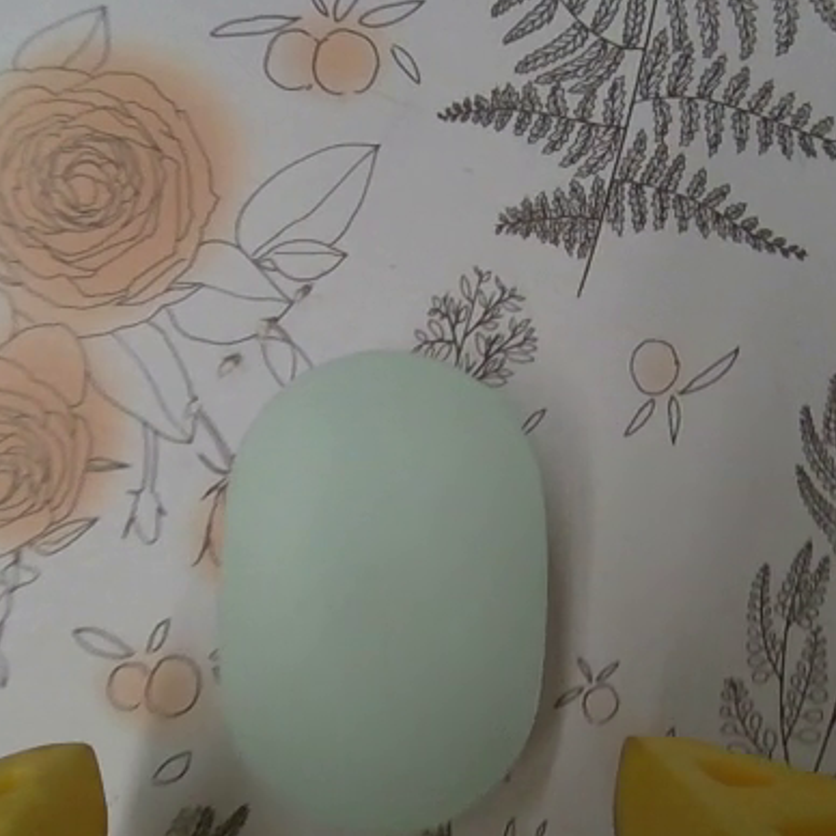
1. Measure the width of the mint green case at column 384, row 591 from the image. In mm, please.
47 millimetres
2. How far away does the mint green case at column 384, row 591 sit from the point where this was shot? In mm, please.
120 millimetres
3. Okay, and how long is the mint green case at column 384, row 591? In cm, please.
6.9 centimetres
